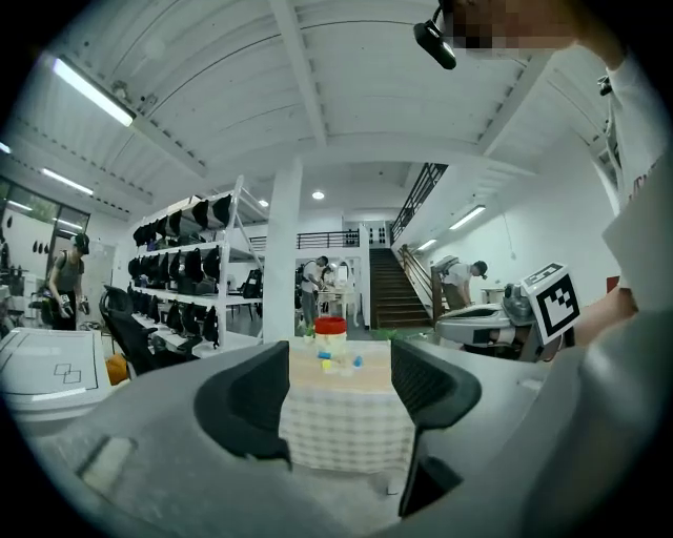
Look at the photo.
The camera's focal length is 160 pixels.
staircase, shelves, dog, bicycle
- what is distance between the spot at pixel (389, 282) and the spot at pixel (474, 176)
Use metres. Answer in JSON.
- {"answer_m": 3.46}
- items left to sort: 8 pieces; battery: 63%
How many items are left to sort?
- 8 pieces
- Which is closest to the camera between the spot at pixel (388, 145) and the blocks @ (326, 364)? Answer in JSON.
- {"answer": "blocks @ (326, 364)"}
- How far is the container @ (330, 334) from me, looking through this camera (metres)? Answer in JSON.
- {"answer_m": 0.81}
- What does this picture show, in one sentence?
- A wide fisheye view past two black gripper jaws shows a table with a checked cloth and a red-topped container, in a large white room with people working, shelves and a staircase.
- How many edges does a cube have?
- A cube has 12 edges.
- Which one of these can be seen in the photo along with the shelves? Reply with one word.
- Staircase
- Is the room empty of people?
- No, several people are there.
